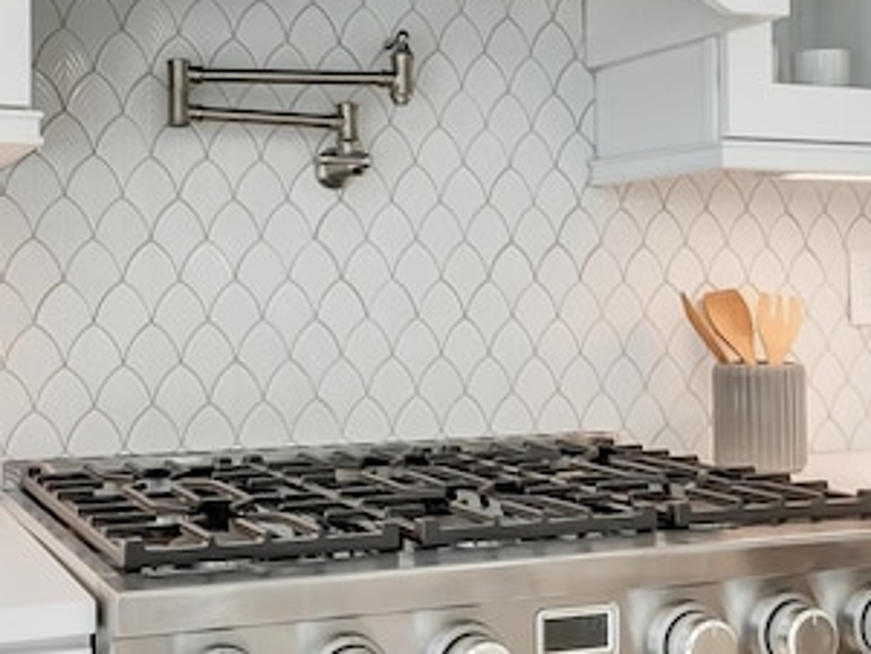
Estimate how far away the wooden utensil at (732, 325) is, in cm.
217.8
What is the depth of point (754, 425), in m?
2.08
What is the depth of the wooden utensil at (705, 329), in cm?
220.1
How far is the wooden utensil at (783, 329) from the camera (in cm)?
216.6
